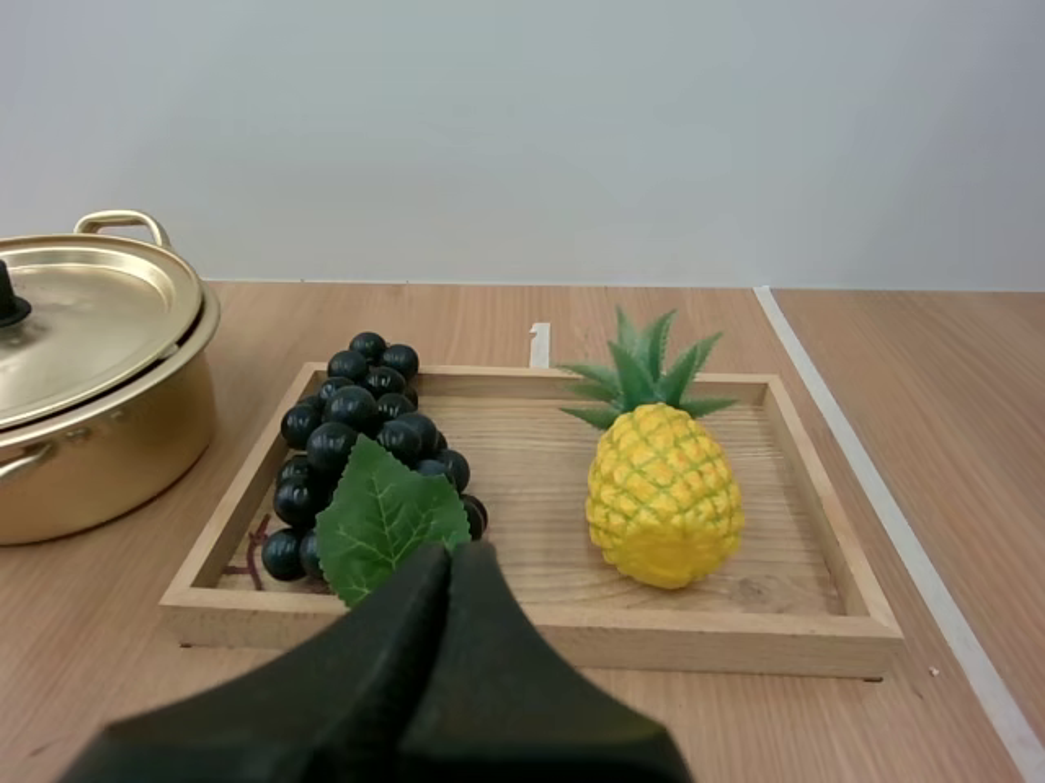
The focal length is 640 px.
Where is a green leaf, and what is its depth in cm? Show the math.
Position in the image: (386, 514)
Edges: (317, 545), (442, 474)
Size in the image = sqrt((442 - 317)**2 + (545 - 474)**2) = 144 px
Actual size ~ 4.9 cm
Depth = focal length * actual size / size in the image = 640 * 4.9 / 144 = 21.8 cm
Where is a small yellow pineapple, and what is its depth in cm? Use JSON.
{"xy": [663, 490], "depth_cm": 21.6}
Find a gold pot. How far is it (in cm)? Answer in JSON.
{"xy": [84, 442], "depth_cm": 25.6}
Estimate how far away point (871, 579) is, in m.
0.233
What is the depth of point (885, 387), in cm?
37.5
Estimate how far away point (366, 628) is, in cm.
7.7
